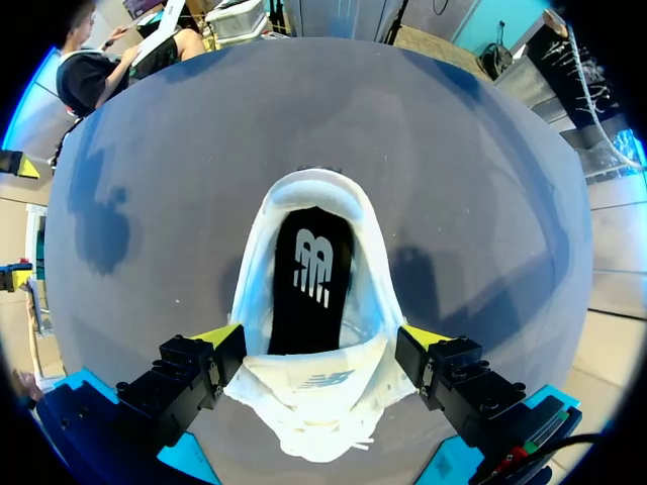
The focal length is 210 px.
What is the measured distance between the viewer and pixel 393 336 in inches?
3.98

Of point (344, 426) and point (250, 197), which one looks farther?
point (250, 197)

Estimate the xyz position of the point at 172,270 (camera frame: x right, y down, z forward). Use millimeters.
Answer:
(-172, 27, 202)

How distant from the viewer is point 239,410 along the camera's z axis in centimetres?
19.8

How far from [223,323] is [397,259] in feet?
0.637

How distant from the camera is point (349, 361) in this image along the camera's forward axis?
9.4 centimetres

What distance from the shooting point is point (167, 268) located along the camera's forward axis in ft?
0.663

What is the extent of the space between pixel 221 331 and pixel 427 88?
35.2cm

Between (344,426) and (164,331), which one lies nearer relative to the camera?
(344,426)

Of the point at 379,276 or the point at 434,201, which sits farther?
the point at 434,201

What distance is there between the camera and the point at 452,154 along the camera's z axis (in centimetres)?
21.0

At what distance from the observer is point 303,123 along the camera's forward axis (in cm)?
20.8

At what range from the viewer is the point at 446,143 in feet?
0.689

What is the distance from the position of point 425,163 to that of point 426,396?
8.88 inches

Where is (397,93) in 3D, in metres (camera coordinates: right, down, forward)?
(0.098, -0.199, 0.211)

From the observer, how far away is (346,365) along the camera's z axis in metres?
0.094

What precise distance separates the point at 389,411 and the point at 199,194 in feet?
1.132

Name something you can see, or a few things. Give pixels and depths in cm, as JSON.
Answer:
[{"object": "black insole", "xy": [308, 283], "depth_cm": 15.2}]
